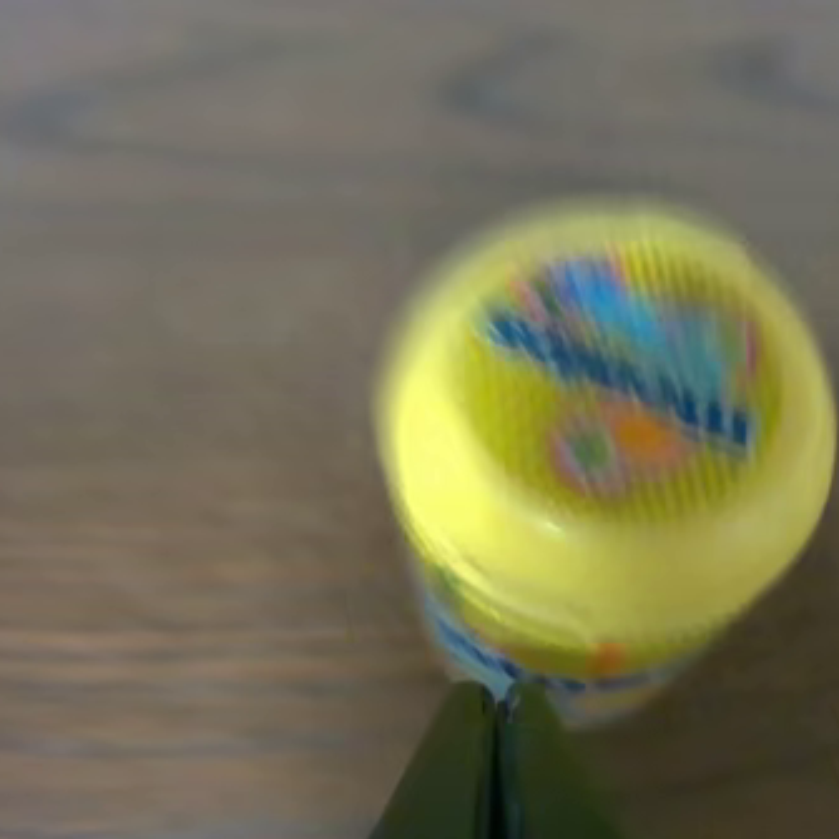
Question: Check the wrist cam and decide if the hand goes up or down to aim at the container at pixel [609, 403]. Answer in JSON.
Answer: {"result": "up"}

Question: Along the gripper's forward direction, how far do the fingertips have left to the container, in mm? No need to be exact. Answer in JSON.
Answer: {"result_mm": 15}

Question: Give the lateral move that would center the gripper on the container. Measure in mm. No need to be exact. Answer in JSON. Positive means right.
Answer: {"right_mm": 13}

